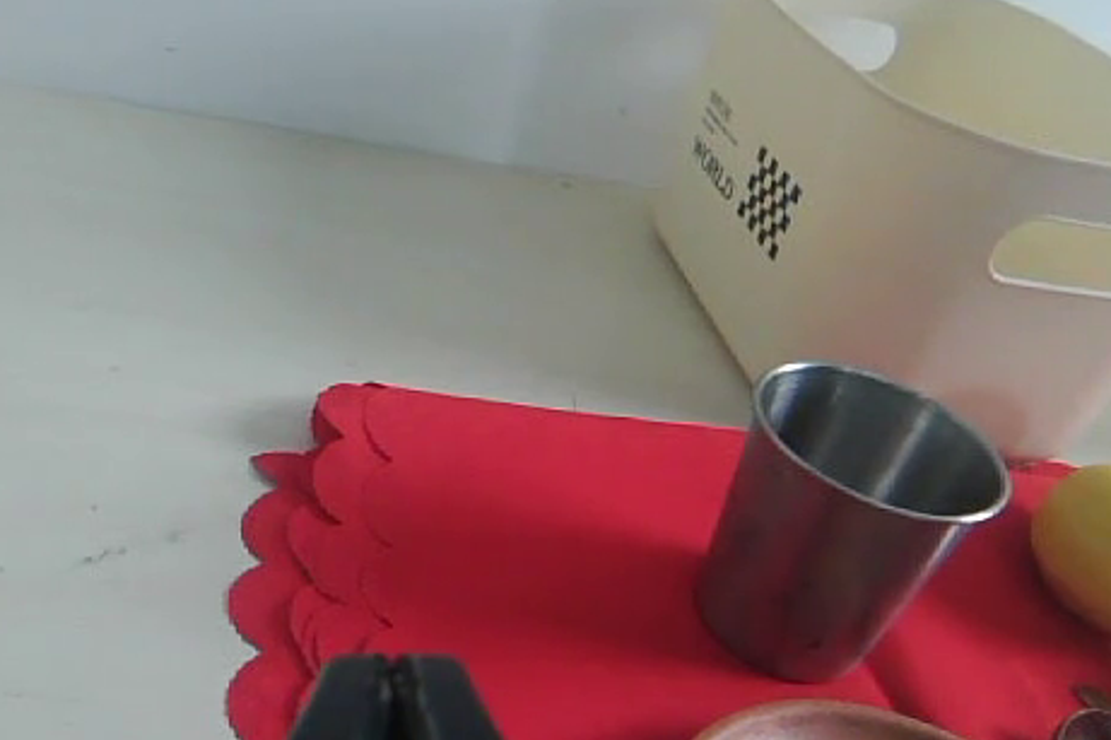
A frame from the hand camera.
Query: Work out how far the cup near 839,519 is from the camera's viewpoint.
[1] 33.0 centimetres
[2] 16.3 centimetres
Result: 1
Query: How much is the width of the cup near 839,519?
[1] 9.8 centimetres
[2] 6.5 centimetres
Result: 2
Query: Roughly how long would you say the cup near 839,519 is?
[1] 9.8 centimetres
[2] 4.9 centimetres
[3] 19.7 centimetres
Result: 1
